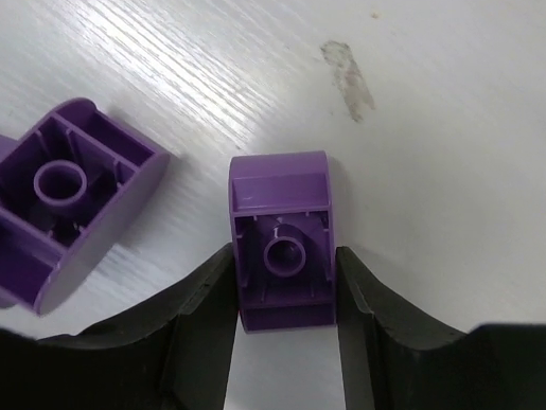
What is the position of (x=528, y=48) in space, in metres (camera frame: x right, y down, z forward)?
(0.094, -0.058, 0.145)

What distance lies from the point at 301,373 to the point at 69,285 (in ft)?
0.310

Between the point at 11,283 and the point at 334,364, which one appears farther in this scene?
the point at 334,364

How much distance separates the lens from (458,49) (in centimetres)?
14.6

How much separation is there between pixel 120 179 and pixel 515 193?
0.142 meters

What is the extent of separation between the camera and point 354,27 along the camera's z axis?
0.481 feet

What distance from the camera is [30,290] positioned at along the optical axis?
0.123 metres

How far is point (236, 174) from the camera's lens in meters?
0.135

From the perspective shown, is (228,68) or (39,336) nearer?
(228,68)

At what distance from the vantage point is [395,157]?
15.4 cm

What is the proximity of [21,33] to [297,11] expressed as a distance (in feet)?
0.320

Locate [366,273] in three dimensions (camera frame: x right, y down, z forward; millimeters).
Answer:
(25, 19, 111)

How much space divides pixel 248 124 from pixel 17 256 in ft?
0.276

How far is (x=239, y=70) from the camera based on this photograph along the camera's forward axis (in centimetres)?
15.1

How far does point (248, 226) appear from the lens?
0.139m

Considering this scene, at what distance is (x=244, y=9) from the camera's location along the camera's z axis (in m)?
0.147

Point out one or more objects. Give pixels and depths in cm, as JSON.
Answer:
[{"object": "larger purple brick", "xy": [56, 199], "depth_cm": 12.3}, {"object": "small purple brick", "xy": [281, 206], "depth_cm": 13.4}]

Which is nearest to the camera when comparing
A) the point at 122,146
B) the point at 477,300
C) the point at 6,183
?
the point at 6,183
